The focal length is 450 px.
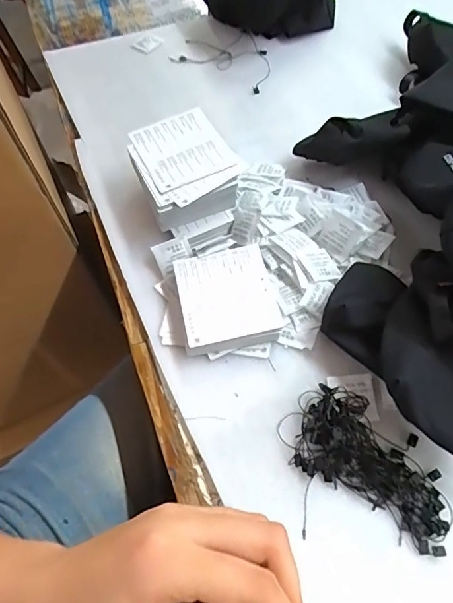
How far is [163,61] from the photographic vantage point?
735 millimetres

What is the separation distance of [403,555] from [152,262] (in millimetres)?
356

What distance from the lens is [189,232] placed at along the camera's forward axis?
0.50 m

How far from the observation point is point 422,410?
33.2 cm

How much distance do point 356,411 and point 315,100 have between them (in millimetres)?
486

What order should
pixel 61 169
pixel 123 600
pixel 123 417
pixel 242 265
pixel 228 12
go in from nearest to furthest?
pixel 123 600, pixel 242 265, pixel 123 417, pixel 228 12, pixel 61 169

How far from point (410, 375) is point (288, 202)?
0.25 metres

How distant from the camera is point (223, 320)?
423 mm

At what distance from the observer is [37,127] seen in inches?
45.35

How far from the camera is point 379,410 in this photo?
391 mm

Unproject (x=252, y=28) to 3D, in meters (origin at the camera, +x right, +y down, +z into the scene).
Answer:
(0.043, -0.452, 0.741)

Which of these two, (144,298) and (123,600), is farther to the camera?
(144,298)

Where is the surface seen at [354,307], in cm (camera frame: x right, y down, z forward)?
(11.4, 0.5, 39.7)

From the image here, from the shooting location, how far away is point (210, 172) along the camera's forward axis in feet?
1.60

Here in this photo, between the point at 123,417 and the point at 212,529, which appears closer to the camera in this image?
the point at 212,529

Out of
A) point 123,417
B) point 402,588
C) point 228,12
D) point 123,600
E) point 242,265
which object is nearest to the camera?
point 123,600

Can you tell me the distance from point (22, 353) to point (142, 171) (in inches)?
13.40

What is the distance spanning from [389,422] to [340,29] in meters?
0.64

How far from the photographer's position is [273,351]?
433 millimetres

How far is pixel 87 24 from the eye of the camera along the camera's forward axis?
2.745ft

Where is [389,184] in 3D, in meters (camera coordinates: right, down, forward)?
(0.197, -0.142, 0.542)

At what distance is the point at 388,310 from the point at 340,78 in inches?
17.67

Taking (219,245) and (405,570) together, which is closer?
(405,570)
